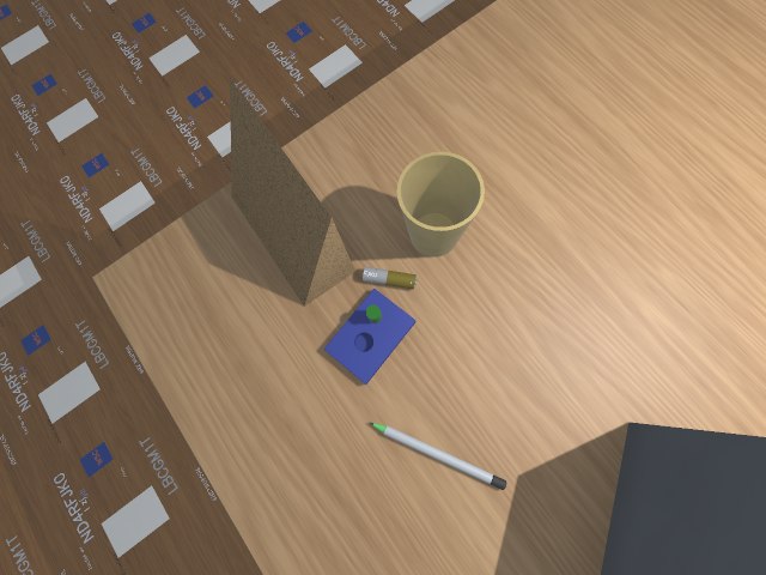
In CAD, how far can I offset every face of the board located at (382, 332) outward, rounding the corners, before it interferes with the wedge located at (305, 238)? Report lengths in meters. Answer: 0.03
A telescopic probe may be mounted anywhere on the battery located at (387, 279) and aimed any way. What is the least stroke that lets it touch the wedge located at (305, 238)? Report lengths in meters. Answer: 0.01
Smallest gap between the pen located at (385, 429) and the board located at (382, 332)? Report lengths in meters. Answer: 0.03
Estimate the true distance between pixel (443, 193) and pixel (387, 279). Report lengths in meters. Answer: 0.09
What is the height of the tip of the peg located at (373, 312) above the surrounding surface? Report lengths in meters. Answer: 0.02
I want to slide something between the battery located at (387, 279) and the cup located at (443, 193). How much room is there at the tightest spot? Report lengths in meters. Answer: 0.02
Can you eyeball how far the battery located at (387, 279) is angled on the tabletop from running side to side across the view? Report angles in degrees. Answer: 11
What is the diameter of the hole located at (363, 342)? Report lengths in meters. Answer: 0.02
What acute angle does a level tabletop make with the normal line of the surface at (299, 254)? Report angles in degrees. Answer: 25
